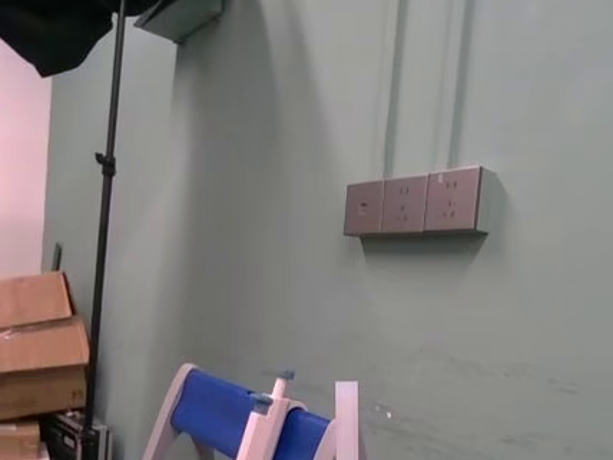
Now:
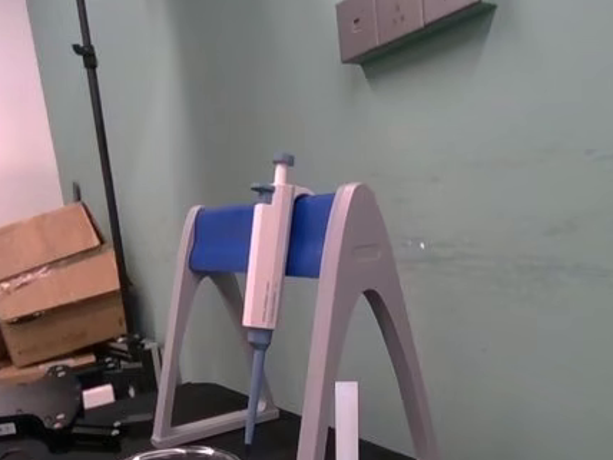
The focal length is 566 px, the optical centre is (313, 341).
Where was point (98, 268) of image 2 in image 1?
[64, 340]
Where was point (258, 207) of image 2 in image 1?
[253, 415]
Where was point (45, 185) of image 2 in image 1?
[26, 239]
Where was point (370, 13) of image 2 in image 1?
[377, 203]
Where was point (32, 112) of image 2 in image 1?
[32, 169]
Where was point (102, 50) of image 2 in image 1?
[117, 139]
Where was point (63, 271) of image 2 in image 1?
[28, 337]
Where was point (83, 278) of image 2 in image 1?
[47, 347]
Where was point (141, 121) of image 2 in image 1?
[140, 213]
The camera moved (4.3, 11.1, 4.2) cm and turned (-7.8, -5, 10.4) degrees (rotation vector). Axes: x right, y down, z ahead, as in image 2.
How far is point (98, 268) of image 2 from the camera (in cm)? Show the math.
Same point in image 1: (64, 340)
Lens distortion: small
With the camera's turn undone = (64, 340) rotated by (7.8, 5, -10.4) degrees = (117, 304)
Disparity in y = 304 - 268 = 36 px
Pixels from centre = 304 - 341 = -37 px
Depth = (focal length × move down - pixels from centre × move ahead) / disparity = (566 × 11.1 - (-37) × 4.2) / 36 = (6282.6 - (-155.4)) / 36 = 6438 / 36 = 178.8 cm
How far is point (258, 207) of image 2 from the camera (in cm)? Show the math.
Same point in image 1: (253, 415)
Lens distortion: small
With the camera's turn undone = (253, 415) rotated by (7.8, 5, -10.4) degrees = (310, 343)
Disparity in y = 343 - 207 = 136 px
Pixels from centre = 343 - 341 = 2 px
Depth = (focal length × move down - pixels from centre × move ahead) / disparity = (566 × 11.1 - 2 × 4.2) / 136 = (6282.6 - 8.4) / 136 = 6274.2 / 136 = 46.1 cm
